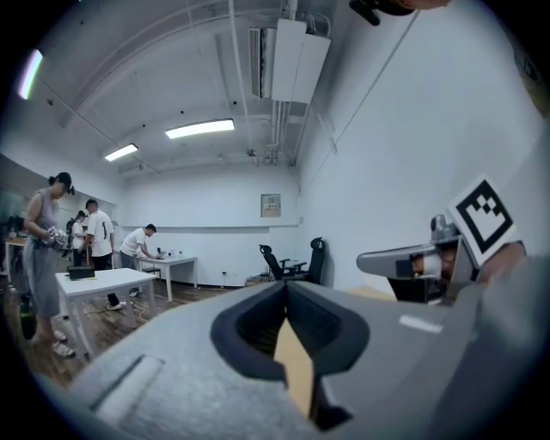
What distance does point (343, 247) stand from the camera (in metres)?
1.198

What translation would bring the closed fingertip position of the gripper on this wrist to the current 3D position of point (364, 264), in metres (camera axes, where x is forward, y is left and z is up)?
(0.041, -0.105, -0.009)

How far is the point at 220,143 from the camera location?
8.147ft

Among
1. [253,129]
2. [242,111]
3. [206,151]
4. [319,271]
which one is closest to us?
[319,271]

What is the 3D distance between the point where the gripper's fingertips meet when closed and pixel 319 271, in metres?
1.489

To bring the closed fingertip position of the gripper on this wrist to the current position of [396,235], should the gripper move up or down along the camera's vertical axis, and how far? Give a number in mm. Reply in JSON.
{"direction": "down", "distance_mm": 52}

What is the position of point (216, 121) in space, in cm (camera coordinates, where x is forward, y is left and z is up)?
(151.4, 92.7, 138.9)

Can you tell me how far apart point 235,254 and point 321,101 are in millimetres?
3270

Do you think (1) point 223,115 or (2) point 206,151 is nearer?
(1) point 223,115

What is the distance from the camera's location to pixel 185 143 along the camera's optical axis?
89.57 inches

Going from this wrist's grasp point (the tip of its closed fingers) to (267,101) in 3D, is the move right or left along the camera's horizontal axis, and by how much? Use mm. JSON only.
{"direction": "left", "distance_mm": 214}

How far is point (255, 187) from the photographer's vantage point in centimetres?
295.2

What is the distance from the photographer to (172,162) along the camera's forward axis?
2.603 metres

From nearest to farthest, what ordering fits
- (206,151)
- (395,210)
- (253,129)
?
(395,210) → (253,129) → (206,151)

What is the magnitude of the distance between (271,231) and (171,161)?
315.0 centimetres

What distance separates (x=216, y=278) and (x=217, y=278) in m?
0.022

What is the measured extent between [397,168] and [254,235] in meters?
2.703

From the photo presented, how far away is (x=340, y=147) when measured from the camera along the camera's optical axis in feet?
3.814

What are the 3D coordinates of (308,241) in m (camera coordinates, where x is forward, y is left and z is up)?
(2.276, -0.514, -0.440)

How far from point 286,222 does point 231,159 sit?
200.7 cm

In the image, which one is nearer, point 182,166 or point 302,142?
point 302,142

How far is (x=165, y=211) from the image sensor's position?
271.7 cm

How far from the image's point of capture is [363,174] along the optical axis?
0.872m

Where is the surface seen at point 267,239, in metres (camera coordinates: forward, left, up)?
(2.871, 0.281, -0.491)

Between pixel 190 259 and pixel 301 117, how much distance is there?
3.520m

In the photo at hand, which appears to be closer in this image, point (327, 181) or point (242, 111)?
point (327, 181)

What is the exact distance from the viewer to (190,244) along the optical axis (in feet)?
8.975
